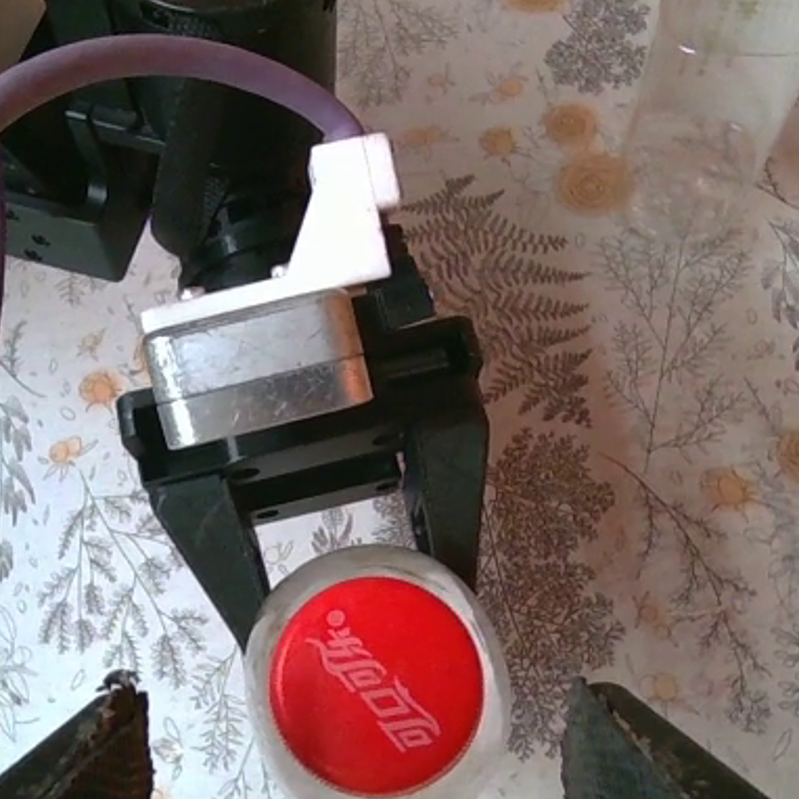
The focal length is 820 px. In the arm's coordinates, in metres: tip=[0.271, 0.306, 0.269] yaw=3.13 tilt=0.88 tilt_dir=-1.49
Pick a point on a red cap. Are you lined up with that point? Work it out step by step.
Red cap: at (375, 666)
Where the gripper would land if lowered vertically: (370, 737)
Offset right in the image: about 0.001 m
Offset up in the image: about 0.009 m
Image right, in the arm's axes = (cos(yaw), sin(yaw)) = (cos(3.13), sin(3.13)) = (-1.000, 0.012)
Image up, in the arm's axes = (-sin(yaw), cos(yaw)) = (-0.012, -1.000)
Move = offset right * image right + offset up * image up = 0.001 * (-1.000, 0.012) + 0.009 * (-0.012, -1.000) = (-0.001, -0.009) m
New position = tip + move = (0.271, 0.306) + (-0.001, -0.009) = (0.270, 0.297) m
Distance to move = sqrt((-0.001)^2 + (-0.009)^2) = 0.009 m
Lined up (within 0.02 m)? 0.009 < 0.02, so yes
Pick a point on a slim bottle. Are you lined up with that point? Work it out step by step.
Slim bottle: at (747, 11)
Where the gripper would land if lowered vertically: (370, 737)
Offset right in the image: about 0.132 m
Offset up in the image: about 0.250 m
Image right, in the arm's axes = (cos(yaw), sin(yaw)) = (cos(3.13), sin(3.13)) = (-1.000, 0.012)
Image up, in the arm's axes = (-sin(yaw), cos(yaw)) = (-0.012, -1.000)
Move = offset right * image right + offset up * image up = 0.132 * (-1.000, 0.012) + 0.250 * (-0.012, -1.000) = (-0.135, -0.248) m
New position = tip + move = (0.271, 0.306) + (-0.135, -0.248) = (0.136, 0.058) m
Distance to move = sqrt((-0.135)^2 + (-0.248)^2) = 0.282 m
Lined up (within 0.02 m)? 0.282 >= 0.02, so no
